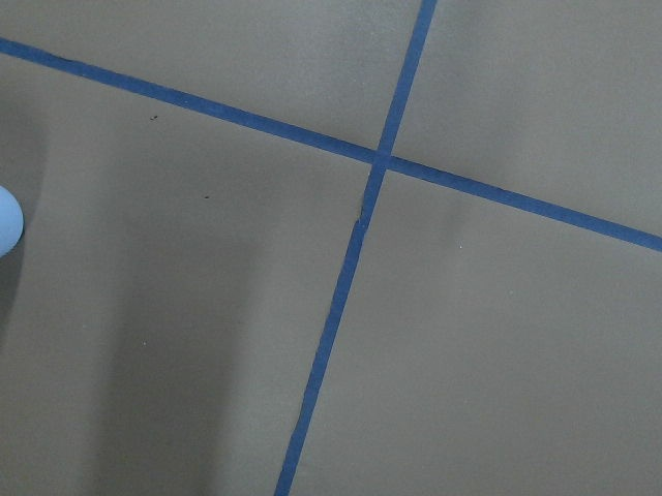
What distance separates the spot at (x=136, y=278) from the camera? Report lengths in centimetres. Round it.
~33 centimetres

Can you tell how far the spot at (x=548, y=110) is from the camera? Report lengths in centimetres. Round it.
~34 centimetres

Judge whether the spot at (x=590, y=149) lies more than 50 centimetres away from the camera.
no

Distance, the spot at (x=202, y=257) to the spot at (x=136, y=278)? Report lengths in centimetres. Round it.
~5 centimetres

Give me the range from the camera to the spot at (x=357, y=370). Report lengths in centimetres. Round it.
~34 centimetres

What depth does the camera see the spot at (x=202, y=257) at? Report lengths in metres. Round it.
~0.33 metres

